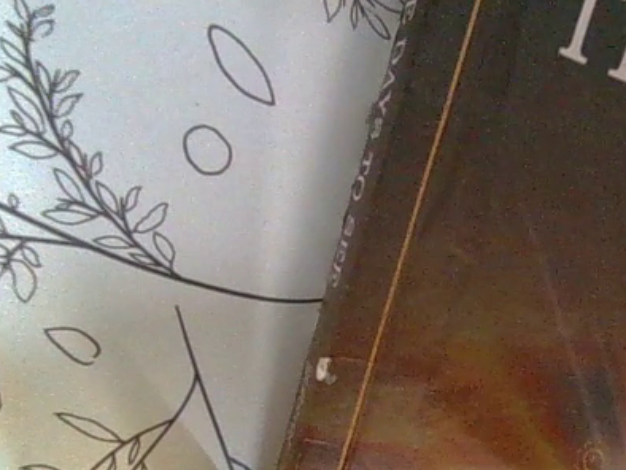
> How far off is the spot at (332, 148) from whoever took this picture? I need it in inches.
About 3.3in
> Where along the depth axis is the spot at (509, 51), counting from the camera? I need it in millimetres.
About 74mm
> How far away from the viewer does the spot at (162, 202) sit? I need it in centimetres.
About 8.1cm
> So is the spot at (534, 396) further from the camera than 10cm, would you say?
No
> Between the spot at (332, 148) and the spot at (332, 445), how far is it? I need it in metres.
About 0.040m
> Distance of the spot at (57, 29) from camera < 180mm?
Yes
